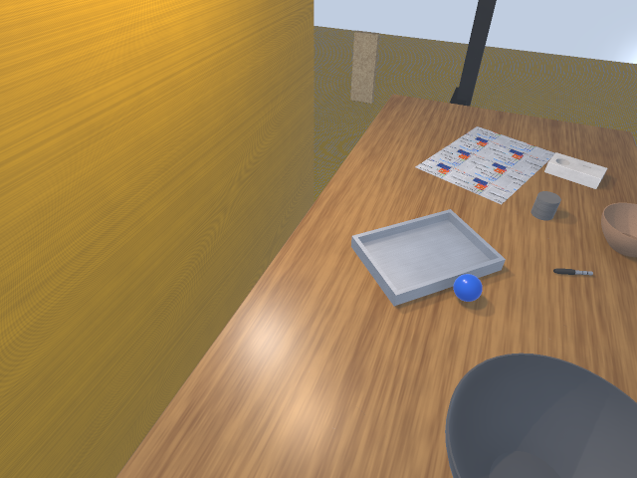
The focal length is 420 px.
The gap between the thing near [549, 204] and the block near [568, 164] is 6 inches.
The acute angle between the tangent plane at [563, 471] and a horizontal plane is 39 degrees.
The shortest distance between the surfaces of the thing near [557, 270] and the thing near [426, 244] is 3 inches.
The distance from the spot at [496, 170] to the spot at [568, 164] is 6 inches.
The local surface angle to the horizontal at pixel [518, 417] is 45 degrees.
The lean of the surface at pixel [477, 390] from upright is 26 degrees.
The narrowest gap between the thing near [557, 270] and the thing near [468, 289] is 6 inches.
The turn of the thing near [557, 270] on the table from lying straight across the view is 5 degrees.
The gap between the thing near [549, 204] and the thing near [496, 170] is 2 inches.
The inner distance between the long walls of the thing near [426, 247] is 5 inches.
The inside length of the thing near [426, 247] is 8 inches.
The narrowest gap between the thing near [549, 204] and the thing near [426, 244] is 6 inches.
